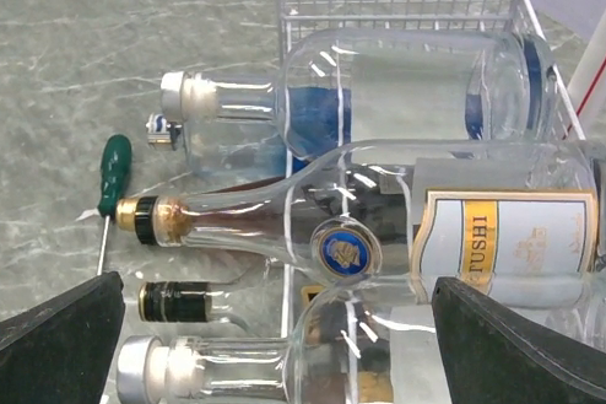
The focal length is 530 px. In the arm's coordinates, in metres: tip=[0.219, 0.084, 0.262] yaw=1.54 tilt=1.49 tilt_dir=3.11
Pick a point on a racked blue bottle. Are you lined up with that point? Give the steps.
Racked blue bottle: pixel (363, 81)
Where the gripper would land, going straight down: (285, 403)
Error right in the image ≈ 0.046 m
Error up in the image ≈ 0.191 m
Image right, in the arm's axes = (cos(yaw), sin(yaw)) = (cos(1.54), sin(1.54)) = (0.031, 1.000)
Image up, in the arm's axes = (-sin(yaw), cos(yaw)) = (-1.000, 0.031)
Move = error right * image right + error up * image up = 0.046 * (0.031, 1.000) + 0.191 * (-1.000, 0.031) = (-0.190, 0.052) m
Goal = tip + move = (0.219, 0.084) + (-0.190, 0.052) = (0.029, 0.136) m
Distance to move = sqrt((-0.190)^2 + 0.052^2) = 0.197 m
Lined up (within 0.02 m)? 0.197 >= 0.02, so no
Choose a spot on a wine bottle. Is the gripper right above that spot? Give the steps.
Wine bottle: pixel (428, 208)
Where the gripper would land, going straight down: (285, 403)
Error right in the image ≈ 0.068 m
Error up in the image ≈ 0.084 m
Image right, in the arm's axes = (cos(yaw), sin(yaw)) = (cos(1.54), sin(1.54)) = (0.031, 1.000)
Image up, in the arm's axes = (-sin(yaw), cos(yaw)) = (-1.000, 0.031)
Move = error right * image right + error up * image up = 0.068 * (0.031, 1.000) + 0.084 * (-1.000, 0.031) = (-0.082, 0.071) m
Goal = tip + move = (0.219, 0.084) + (-0.082, 0.071) = (0.137, 0.155) m
Distance to move = sqrt((-0.082)^2 + 0.071^2) = 0.108 m
Lined up (within 0.02 m)? 0.108 >= 0.02, so no
